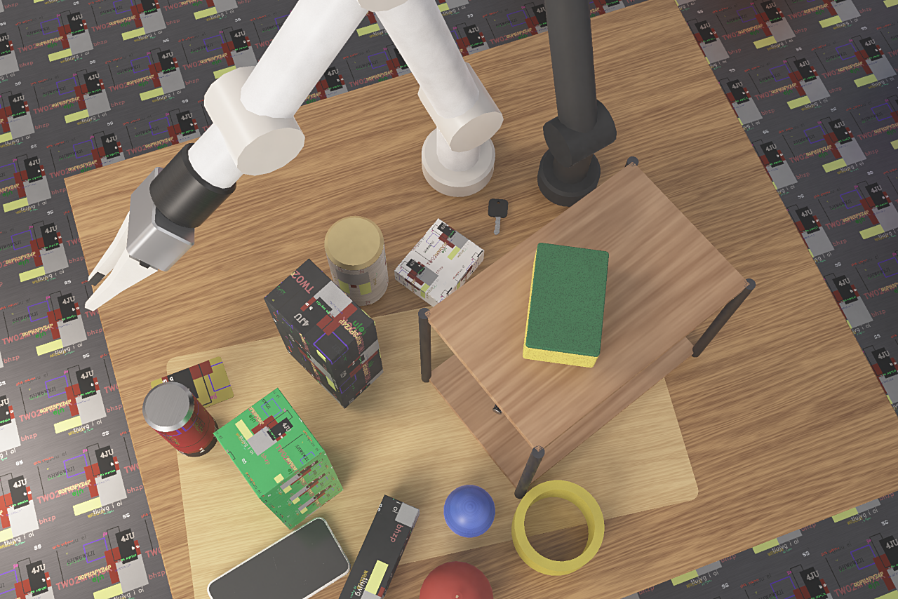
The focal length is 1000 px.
If you measured from the camera, how much farther would the spot at pixel [718, 24] be than the can at [358, 259] in mm? No need to be exact.
1138

If you measured from the camera, how much farther would the key at [497, 212] be than the spot at pixel [304, 36] in mm? No need to be exact.
388

If you measured from the camera, how much farther would the spot at pixel [161, 323] be than the sponge at [566, 305] in mm? No need to be exact.
267

If you measured from the camera, how much farther would the spot at pixel [725, 397] be than the spot at pixel [311, 487] in mm? No need to be exact.
156

